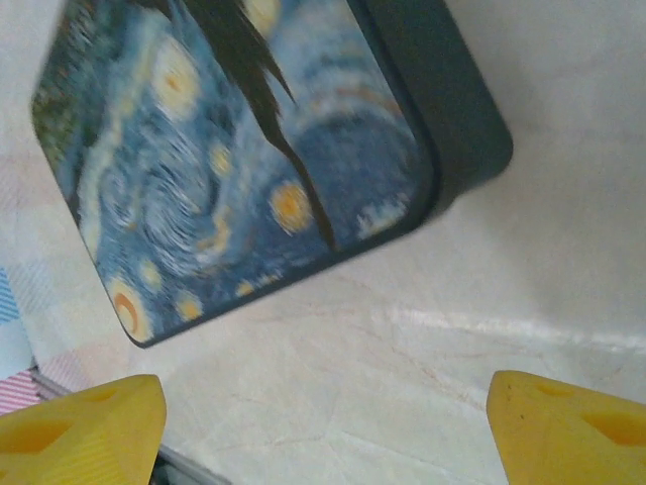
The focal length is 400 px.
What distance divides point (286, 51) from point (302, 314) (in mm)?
155

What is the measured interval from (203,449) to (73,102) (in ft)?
0.98

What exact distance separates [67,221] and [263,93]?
37.6 cm

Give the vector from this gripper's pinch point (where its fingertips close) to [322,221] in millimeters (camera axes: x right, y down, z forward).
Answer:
(0, -40, 4)

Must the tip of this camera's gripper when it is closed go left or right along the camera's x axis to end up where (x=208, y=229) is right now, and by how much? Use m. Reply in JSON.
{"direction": "left", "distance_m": 0.036}

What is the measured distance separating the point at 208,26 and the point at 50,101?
0.11 m

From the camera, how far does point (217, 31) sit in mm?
100

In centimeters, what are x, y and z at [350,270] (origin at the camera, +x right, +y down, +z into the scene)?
(1.6, 1.3, 19.1)

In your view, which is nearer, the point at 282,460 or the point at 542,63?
the point at 542,63

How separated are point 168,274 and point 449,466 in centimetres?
15.7

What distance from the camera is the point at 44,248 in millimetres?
450

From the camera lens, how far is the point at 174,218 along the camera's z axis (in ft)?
0.45

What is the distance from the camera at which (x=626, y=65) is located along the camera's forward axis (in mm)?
111

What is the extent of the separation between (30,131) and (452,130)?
0.44m

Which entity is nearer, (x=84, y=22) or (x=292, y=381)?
(x=84, y=22)

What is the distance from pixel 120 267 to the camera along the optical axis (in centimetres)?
17.2

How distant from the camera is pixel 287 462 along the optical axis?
269 millimetres

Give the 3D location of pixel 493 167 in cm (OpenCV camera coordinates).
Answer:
(5.5, -2.4, 12.5)

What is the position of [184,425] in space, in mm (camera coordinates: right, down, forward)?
(-121, 163, 354)

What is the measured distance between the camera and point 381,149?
82mm

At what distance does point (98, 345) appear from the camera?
43.0 cm

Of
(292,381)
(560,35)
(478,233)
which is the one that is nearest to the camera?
(560,35)

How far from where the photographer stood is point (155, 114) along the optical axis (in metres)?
0.13

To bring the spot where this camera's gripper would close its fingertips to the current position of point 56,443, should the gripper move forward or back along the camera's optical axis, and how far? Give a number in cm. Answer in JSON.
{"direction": "back", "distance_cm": 3.0}

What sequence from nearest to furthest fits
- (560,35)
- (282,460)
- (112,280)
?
(560,35) → (112,280) → (282,460)

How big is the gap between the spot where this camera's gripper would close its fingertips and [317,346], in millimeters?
129

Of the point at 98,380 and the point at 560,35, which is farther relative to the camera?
the point at 98,380
